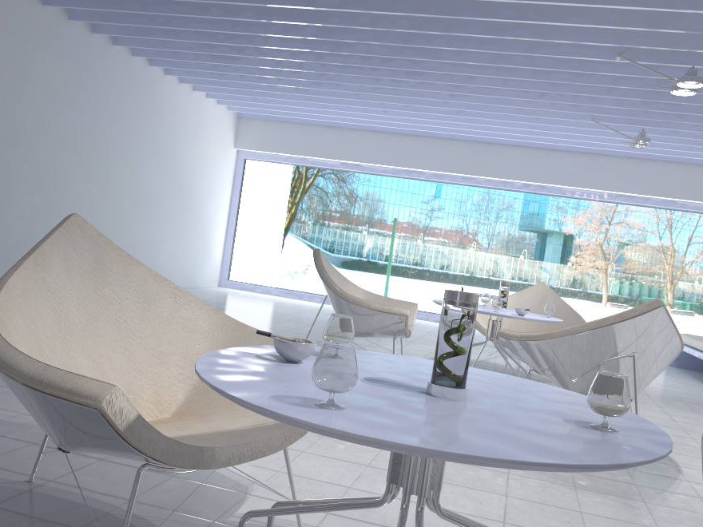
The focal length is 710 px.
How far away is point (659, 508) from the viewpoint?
256 centimetres

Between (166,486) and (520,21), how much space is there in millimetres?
3902

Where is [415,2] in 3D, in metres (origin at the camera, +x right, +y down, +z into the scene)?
(0.44, -1.80, 4.92)

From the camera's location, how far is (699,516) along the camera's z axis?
2537 mm

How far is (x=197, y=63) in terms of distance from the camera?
7.59m

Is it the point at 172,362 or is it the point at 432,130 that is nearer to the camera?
the point at 172,362

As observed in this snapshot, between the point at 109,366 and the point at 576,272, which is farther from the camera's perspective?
the point at 576,272

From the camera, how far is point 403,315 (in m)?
4.32

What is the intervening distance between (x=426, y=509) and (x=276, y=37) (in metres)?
4.99

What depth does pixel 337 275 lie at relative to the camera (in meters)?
5.00

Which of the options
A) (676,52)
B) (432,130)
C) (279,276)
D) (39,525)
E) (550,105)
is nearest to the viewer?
(39,525)

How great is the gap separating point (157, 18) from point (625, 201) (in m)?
6.04

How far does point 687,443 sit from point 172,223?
6.51 metres

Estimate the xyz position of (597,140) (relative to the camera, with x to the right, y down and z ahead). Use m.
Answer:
(2.88, -1.44, 8.28)

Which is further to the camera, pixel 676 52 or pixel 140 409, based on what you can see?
pixel 676 52

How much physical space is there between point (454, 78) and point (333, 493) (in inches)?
201

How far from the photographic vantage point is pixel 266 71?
7408mm

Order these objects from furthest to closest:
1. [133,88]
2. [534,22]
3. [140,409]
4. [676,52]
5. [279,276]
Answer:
1. [279,276]
2. [133,88]
3. [676,52]
4. [534,22]
5. [140,409]

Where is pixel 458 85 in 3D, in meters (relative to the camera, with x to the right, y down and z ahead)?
(1.05, -1.73, 6.93)

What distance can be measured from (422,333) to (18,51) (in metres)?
4.73

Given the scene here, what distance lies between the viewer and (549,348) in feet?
11.4

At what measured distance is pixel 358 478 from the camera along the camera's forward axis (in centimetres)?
241

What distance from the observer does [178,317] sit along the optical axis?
2.05 meters
